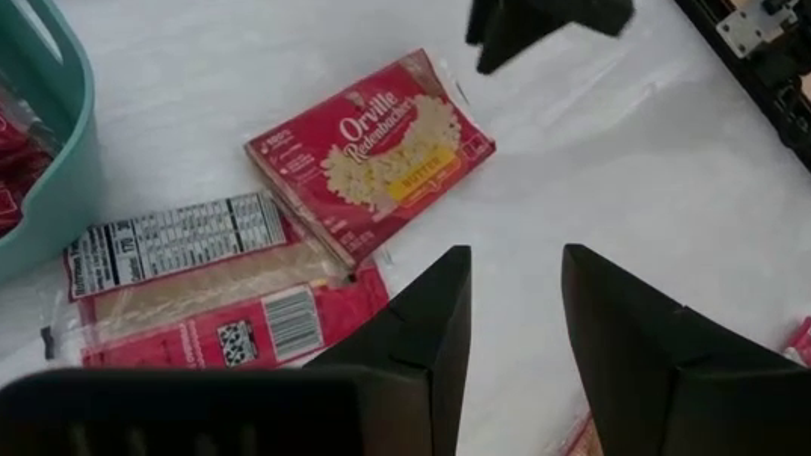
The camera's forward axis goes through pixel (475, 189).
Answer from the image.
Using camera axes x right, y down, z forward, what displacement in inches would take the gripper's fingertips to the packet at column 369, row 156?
(-3.2, -1.6, 8.8)
